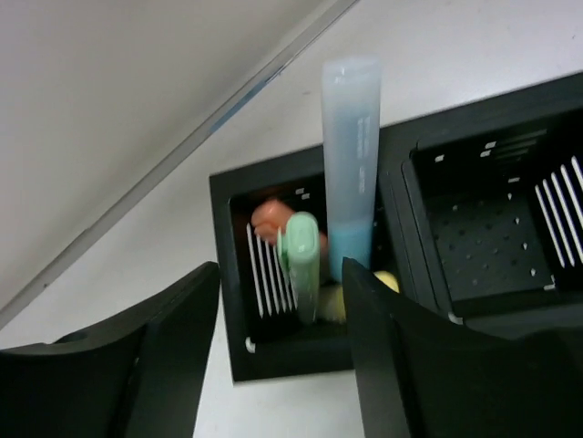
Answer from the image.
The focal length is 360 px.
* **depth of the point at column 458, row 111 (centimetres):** 16
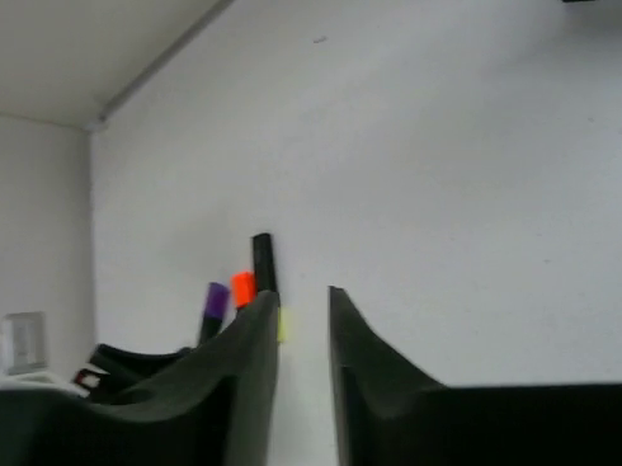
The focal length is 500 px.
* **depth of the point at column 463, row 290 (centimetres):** 35
